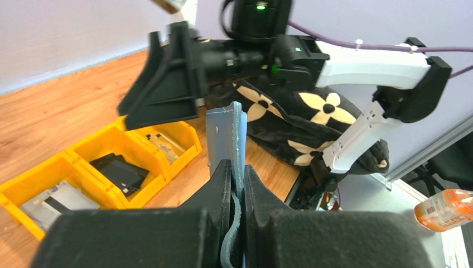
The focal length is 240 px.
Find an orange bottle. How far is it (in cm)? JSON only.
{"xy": [444, 212], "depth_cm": 72.5}
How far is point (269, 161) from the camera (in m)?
0.738
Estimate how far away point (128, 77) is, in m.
0.760
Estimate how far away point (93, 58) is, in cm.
74.8
